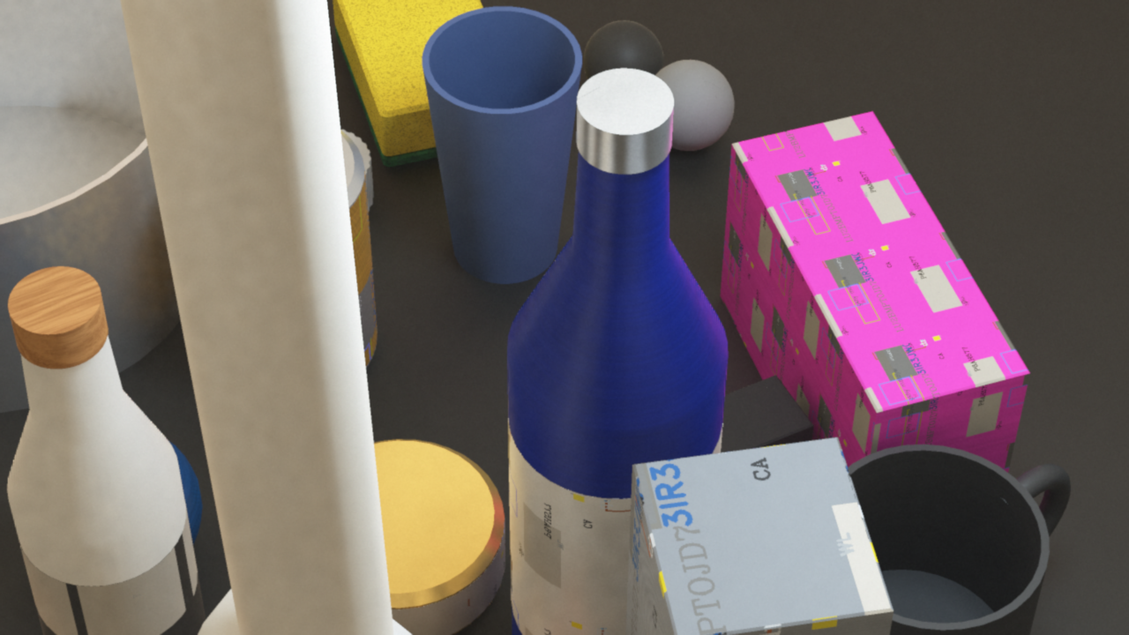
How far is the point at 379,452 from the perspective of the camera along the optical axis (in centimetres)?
101.8

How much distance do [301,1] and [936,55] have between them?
2.306 feet

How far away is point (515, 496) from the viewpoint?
0.896 metres

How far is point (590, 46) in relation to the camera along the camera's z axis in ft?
3.912

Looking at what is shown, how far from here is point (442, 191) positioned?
1.169 metres

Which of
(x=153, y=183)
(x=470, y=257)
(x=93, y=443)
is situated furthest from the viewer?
(x=470, y=257)

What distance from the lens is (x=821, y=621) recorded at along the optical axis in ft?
2.501

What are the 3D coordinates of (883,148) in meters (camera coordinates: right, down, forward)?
(0.134, -0.071, 1.051)

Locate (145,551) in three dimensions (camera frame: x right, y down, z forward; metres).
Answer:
(-0.147, 0.082, 0.871)

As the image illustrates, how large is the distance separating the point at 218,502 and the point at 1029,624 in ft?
1.168

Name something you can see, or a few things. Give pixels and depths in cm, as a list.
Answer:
- ball (698,103): 115.7 cm
- box (863,297): 99.4 cm

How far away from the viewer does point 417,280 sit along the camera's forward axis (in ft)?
3.709

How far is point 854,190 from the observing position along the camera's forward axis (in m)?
1.034

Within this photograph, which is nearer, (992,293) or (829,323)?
(829,323)

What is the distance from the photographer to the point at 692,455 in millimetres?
856

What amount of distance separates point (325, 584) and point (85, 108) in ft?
1.695

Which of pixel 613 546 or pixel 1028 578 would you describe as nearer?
pixel 613 546

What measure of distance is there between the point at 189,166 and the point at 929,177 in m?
0.629
